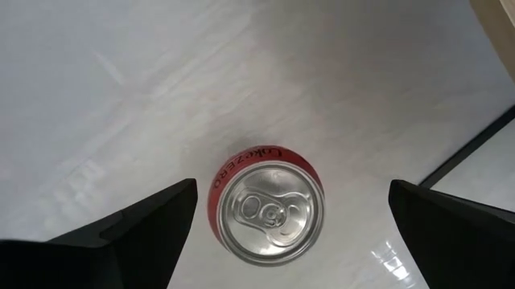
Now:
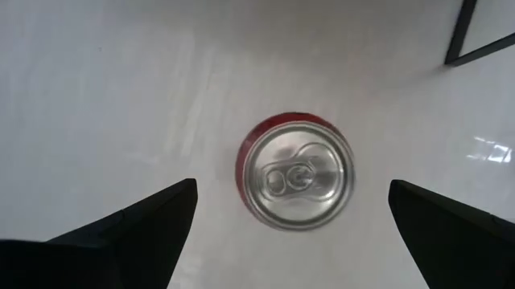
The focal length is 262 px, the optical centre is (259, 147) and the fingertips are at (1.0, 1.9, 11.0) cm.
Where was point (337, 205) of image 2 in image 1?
[288, 255]
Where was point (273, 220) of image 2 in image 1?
[229, 241]
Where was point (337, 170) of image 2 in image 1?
[304, 227]
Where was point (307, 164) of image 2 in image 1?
[285, 208]
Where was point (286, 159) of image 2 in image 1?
[270, 194]
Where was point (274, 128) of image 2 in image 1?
[280, 162]
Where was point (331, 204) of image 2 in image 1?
[283, 252]
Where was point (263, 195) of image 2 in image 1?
[233, 212]
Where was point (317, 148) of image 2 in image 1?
[301, 200]
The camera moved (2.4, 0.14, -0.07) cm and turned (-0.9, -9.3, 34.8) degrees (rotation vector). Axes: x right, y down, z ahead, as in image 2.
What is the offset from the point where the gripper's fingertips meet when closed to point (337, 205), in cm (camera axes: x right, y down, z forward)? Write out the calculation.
Match in image 1: (288, 255)
Lens distortion: small
Without the rotation = (288, 255) rotated by (0.9, 9.3, -34.8) degrees = (388, 205)
Disparity in x = 388 - 337 = 51 px
Pixels from centre = 388 - 259 = 129 px
Depth = (focal length * move right - pixels from centre * move ahead) / disparity = (262 * 2.4 - 129 * (-0.07)) / 51 = (628.8 - (-9.03)) / 51 = 637.83 / 51 = 12.5 cm
Right of the camera = (x - centre x) * depth / focal length = (337 - 259) * 12.5 / 262 = 3.7 cm
Down from the camera = (y - centre y) * depth / focal length = (205 - 147) * 12.5 / 262 = 2.8 cm
Offset = (right, down, depth) - fingertips = (3.7, 2.8, 12.5) - (1.0, 1.9, 11.0) = (2.7, 0.9, 1.5) cm
Is that point where the fingertips would close? maybe
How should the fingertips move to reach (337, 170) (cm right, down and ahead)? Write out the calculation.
Match in image 1: (304, 227)
Lens distortion: small
Without the rotation = (304, 227) rotated by (0.9, 9.3, -34.8) degrees = (386, 172)
Disparity in x = 386 - 337 = 49 px
Pixels from centre = 386 - 259 = 127 px
Depth = (focal length * move right - pixels from centre * move ahead) / disparity = (262 * 2.4 - 127 * (-0.07)) / 49 = (628.8 - (-8.89)) / 49 = 637.69 / 49 = 13.0 cm
Right of the camera = (x - centre x) * depth / focal length = (337 - 259) * 13.0 / 262 = 3.9 cm
Down from the camera = (y - centre y) * depth / focal length = (170 - 147) * 13.0 / 262 = 1.1 cm
Offset = (right, down, depth) - fingertips = (3.9, 1.1, 13.0) - (1.0, 1.9, 11.0) = (2.9, -0.8, 2.0) cm
Is that point where the fingertips would close? no
